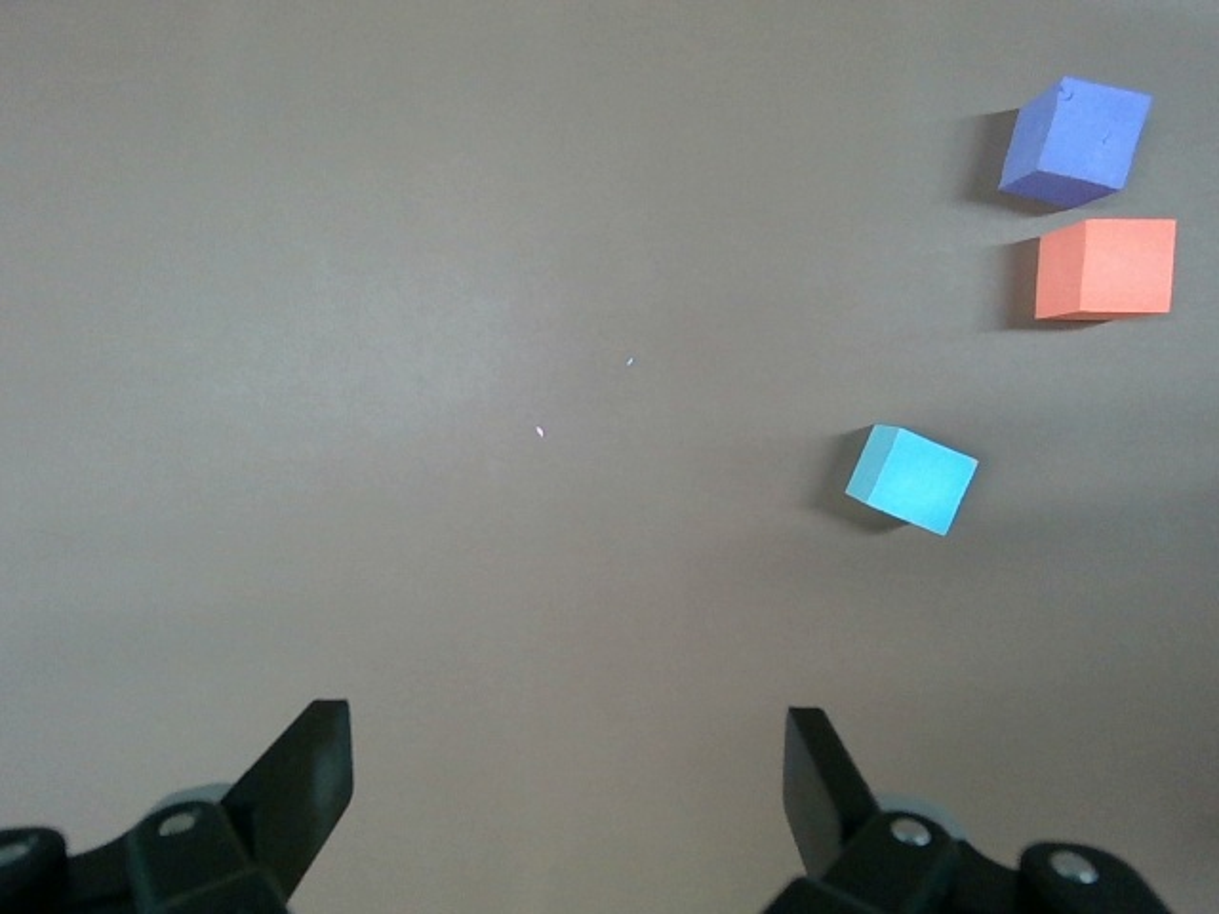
What gripper opening do I need for the blue block seen at (1073, 147)? Answer: 7.8 cm
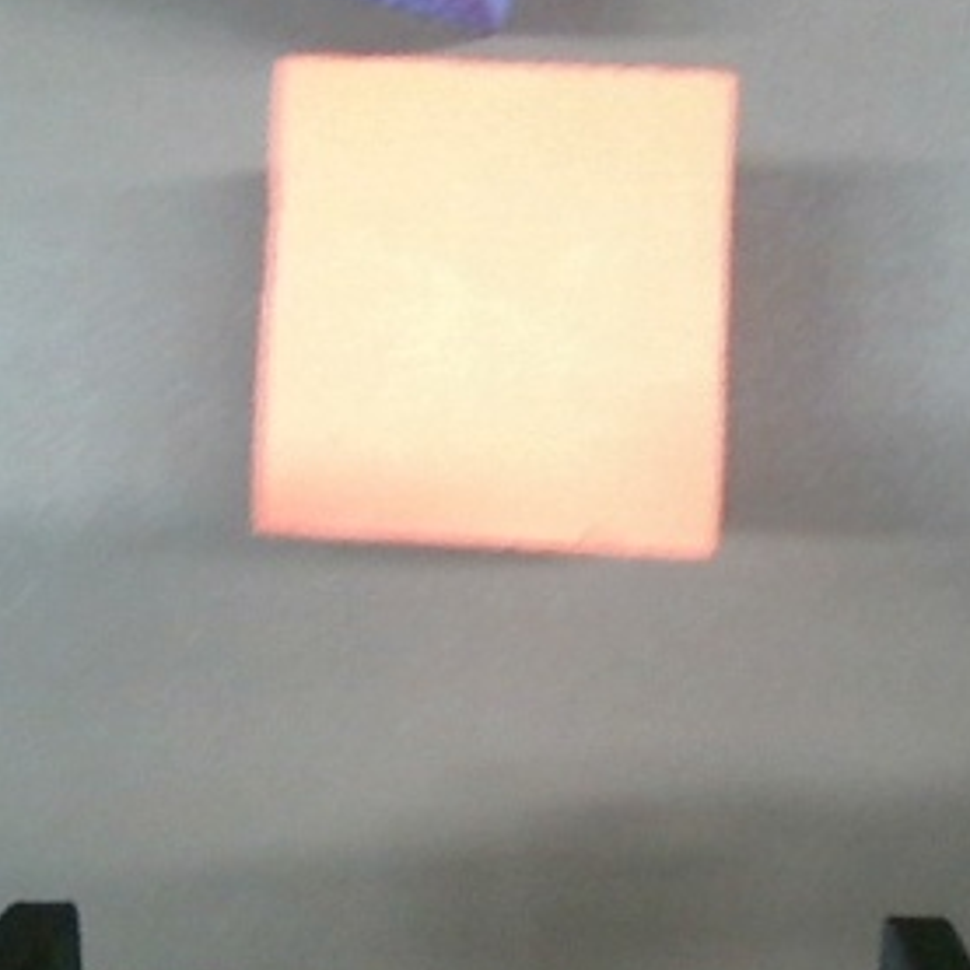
What gripper opening do I need for the orange block? Answer: 5.9 cm
